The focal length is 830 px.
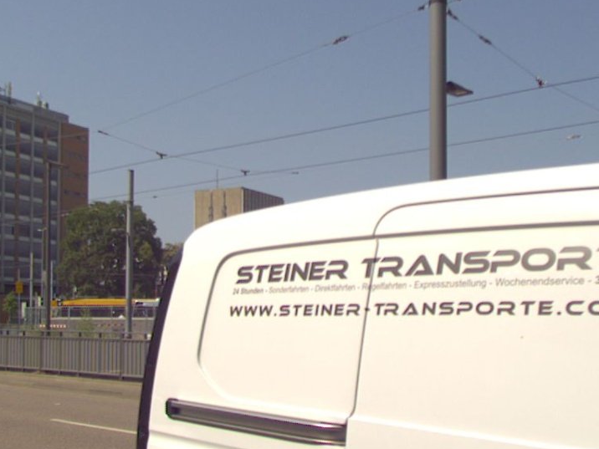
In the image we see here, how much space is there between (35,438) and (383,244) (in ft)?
28.4

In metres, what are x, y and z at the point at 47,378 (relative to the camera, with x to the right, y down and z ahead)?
(-5.46, 3.23, 17.64)

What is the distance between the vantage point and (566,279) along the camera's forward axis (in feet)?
6.15

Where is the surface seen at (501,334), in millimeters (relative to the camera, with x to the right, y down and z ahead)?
(467, 248, 1944)

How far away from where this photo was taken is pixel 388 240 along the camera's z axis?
2222 mm

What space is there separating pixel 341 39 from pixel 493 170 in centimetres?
59

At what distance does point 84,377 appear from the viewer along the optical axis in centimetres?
1763

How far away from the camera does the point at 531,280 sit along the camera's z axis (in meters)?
1.84

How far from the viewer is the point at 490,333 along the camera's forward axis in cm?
196

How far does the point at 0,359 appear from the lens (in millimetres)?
19040

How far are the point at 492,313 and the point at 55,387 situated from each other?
15.9 metres

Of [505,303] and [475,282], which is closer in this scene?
[505,303]

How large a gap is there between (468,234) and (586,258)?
1.02 ft

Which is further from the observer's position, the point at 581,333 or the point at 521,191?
the point at 521,191

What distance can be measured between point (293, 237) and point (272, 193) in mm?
174

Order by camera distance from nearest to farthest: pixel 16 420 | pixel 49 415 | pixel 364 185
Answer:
pixel 364 185 < pixel 16 420 < pixel 49 415

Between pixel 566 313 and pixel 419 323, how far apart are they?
0.34 metres

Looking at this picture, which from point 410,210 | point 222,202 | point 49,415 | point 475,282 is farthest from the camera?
point 49,415

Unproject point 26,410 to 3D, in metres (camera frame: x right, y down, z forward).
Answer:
(-4.41, 2.91, 13.09)

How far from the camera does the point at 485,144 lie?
6.71ft

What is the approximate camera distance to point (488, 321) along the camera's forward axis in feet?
6.07

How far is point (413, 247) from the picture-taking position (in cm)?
212

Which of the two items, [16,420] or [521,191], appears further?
[16,420]
